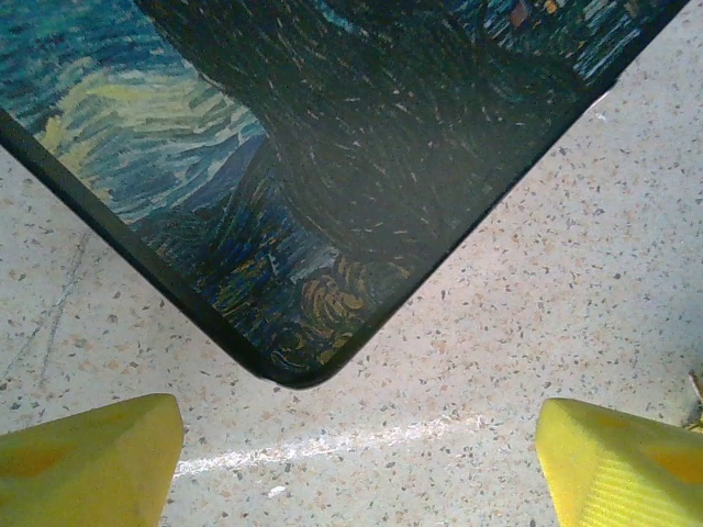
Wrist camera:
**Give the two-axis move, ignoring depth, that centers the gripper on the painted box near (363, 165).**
0.001 m to the right, 0.048 m up

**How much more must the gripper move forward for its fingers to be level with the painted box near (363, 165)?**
0.032 m

